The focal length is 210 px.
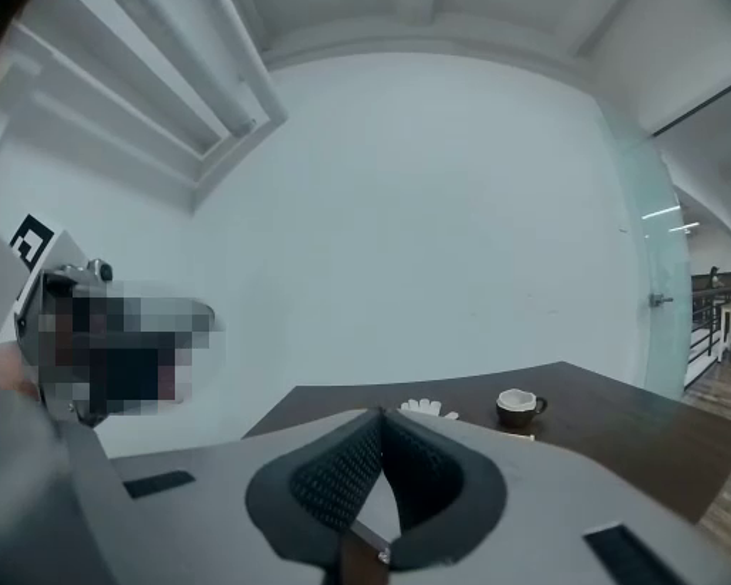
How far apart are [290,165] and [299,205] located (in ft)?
0.748

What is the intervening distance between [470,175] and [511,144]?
35.6 cm

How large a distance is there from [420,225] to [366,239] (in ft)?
0.780

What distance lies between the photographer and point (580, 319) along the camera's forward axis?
2.588ft

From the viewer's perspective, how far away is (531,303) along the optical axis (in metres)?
0.819

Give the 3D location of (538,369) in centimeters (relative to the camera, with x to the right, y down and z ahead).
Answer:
(77.1, 34.3, 76.4)

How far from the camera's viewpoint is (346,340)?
883 mm

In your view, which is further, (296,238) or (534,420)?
(296,238)

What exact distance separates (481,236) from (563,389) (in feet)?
2.262

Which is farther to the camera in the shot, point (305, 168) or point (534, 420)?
point (305, 168)

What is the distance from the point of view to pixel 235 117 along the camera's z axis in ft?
2.850

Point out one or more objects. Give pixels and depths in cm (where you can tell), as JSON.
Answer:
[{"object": "table", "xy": [632, 426]}, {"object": "cup", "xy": [519, 403], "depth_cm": 45.7}]

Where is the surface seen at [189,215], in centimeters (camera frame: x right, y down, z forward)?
(-95.9, -42.0, 97.5)

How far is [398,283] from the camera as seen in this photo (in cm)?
87.4

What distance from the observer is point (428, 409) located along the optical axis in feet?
1.977

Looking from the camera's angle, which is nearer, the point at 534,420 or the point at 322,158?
the point at 534,420

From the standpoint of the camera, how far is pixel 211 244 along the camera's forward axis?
0.957 metres

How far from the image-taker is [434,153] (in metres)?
0.887
